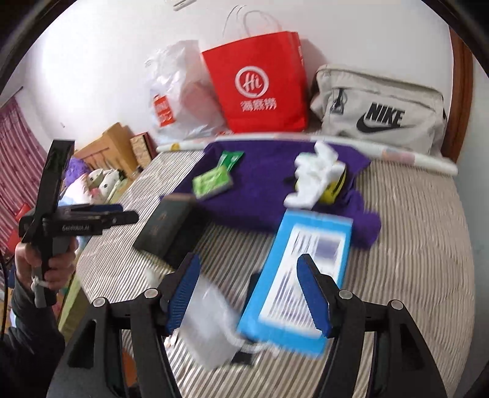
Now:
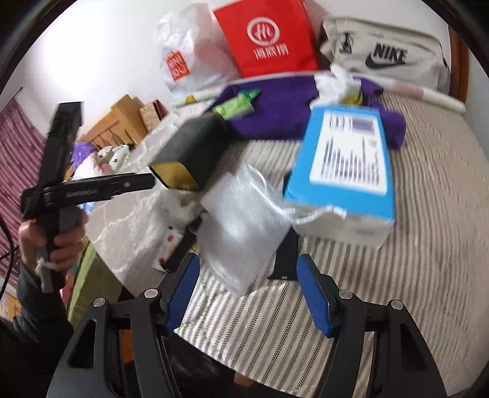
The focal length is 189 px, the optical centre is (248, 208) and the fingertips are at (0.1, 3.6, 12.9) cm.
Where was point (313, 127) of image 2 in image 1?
[278, 244]
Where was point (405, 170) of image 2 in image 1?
[367, 275]
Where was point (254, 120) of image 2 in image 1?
[231, 199]
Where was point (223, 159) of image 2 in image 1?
[199, 243]
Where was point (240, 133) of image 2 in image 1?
[216, 216]
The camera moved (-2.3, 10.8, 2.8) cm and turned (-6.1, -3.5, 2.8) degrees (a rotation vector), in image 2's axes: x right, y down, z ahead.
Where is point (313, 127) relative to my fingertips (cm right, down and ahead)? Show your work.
In image 1: (278, 244)
Lens distortion: too large to triangulate
Estimated depth ≈ 18.0 cm
Right of the camera ≈ 6.9 cm
Down from the camera ≈ -8.6 cm
Offset = (right, down, depth) - fingertips = (6.9, -8.6, 18.0) - (0.1, 3.6, 12.9) = (6.8, -12.2, 5.1) cm
Is that point where the fingertips would close? no
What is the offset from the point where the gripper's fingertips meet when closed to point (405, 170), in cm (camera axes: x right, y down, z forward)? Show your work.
In image 1: (367, 275)
Lens distortion: too large to triangulate
Estimated depth ≈ 17.6 cm
Right of the camera ≈ 20.1 cm
Down from the camera ≈ -4.8 cm
Offset = (right, down, depth) - fingertips = (20.1, -4.8, 17.6) - (0.1, 3.6, 12.9) = (20.0, -8.4, 4.7) cm
Is that point where the fingertips would close? no
